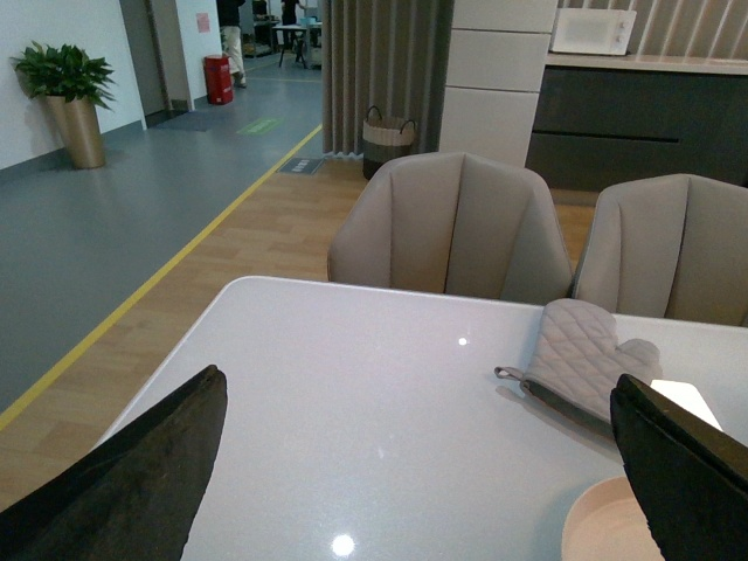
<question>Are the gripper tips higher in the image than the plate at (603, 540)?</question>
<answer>yes</answer>
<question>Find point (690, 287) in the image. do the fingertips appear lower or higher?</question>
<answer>lower</answer>
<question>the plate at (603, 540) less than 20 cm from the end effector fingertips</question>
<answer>no</answer>
